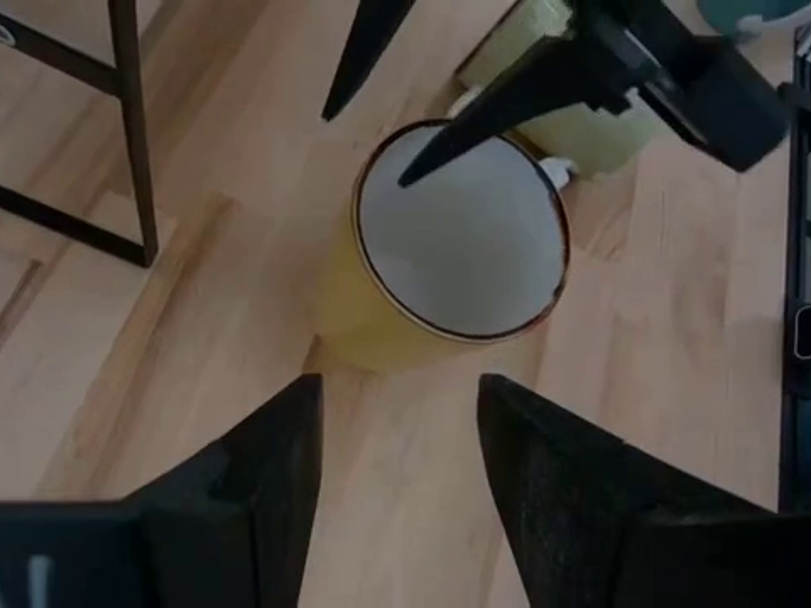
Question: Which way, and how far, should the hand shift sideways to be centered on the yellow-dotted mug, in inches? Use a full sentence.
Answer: The horizontal offset in the image from the tool tip to the yellow-dotted mug is 0.9 inches right.

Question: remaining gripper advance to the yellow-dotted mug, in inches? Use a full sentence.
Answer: The forward offset of the yellow-dotted mug from the gripper's fingertips along the tool axis is 4.3 inches.

